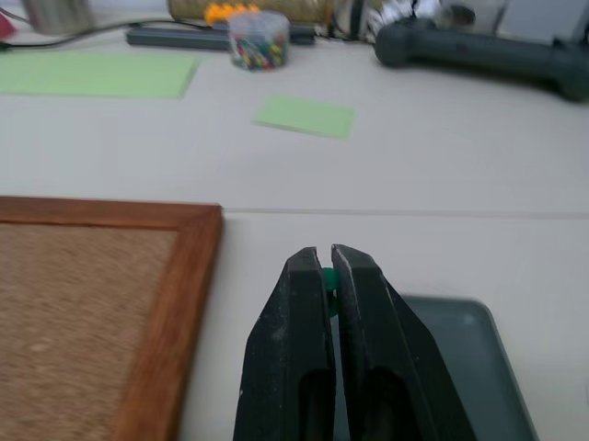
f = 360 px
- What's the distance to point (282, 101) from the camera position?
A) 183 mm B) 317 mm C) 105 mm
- B) 317 mm
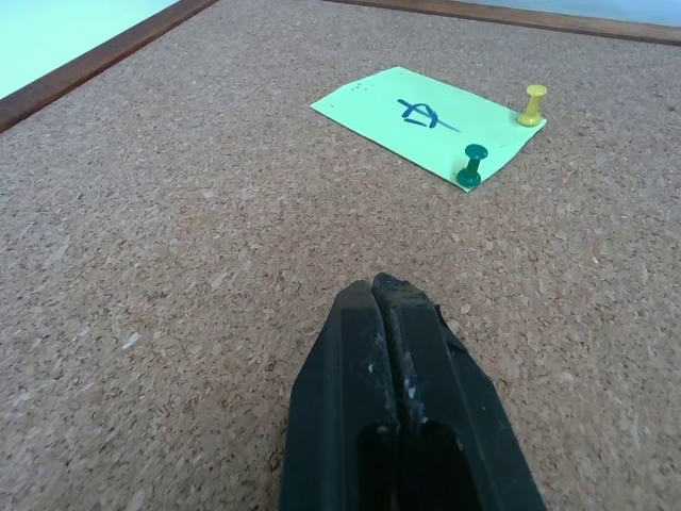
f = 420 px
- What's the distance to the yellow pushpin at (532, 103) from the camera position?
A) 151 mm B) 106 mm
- A) 151 mm
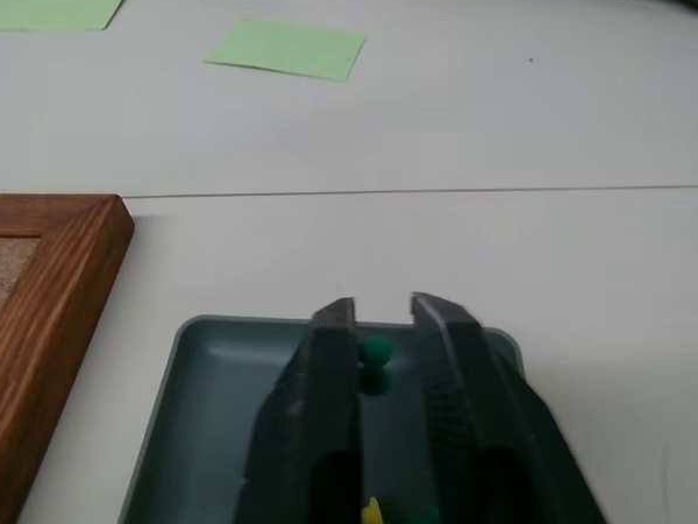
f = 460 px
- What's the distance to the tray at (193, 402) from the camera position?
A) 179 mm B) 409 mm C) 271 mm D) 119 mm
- D) 119 mm
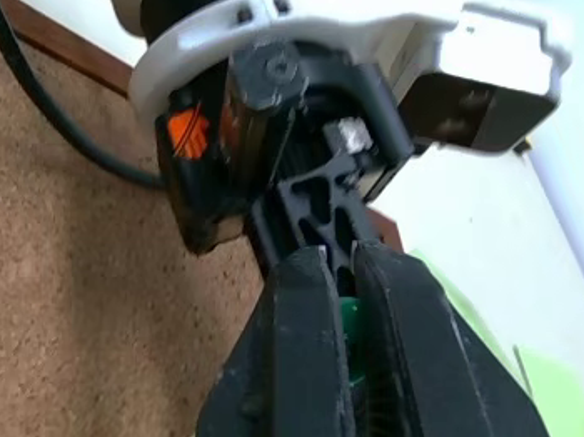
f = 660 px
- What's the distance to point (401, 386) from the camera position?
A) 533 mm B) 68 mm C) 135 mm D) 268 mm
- B) 68 mm
